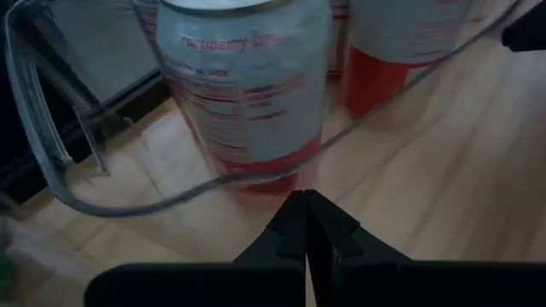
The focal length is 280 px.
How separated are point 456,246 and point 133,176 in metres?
0.21

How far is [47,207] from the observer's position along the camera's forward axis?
0.19m

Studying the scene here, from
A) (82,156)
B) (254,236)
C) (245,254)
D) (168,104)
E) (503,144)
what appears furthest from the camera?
(168,104)

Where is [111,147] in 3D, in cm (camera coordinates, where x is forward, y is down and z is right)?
(22.1, -0.7, -13.2)

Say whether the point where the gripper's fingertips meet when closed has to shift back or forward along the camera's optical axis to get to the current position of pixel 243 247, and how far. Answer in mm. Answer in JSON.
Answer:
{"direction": "forward", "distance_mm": 54}

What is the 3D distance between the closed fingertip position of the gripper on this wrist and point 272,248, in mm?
49

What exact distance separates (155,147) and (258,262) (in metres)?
0.19

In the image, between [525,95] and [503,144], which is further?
[525,95]

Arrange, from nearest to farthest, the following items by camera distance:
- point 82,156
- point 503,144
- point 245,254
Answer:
point 245,254, point 503,144, point 82,156

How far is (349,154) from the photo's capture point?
19.7cm

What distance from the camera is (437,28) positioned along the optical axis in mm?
145

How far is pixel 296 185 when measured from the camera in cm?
17.5

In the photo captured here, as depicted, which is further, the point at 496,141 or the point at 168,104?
the point at 168,104

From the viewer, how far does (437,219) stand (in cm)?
16.4

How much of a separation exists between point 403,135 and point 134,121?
217 mm

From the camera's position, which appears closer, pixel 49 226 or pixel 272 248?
pixel 272 248

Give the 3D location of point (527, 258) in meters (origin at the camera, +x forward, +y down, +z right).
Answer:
(0.148, 0.055, 0.136)

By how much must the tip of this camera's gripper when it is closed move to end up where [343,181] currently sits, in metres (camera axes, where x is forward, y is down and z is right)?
(0.075, -0.002, 0.036)

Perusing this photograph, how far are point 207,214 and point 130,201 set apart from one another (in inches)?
2.25

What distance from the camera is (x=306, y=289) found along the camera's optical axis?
0.482 ft

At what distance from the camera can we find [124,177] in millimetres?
201

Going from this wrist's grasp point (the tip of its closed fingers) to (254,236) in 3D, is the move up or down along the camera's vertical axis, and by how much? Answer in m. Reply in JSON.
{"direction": "down", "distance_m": 0.030}

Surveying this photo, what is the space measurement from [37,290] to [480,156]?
0.950 feet

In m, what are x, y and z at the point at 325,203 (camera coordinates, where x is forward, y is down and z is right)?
(0.091, 0.016, 0.017)

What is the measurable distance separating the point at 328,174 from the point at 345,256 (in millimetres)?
132

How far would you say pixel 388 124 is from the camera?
0.690ft

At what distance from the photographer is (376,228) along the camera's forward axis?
164 mm
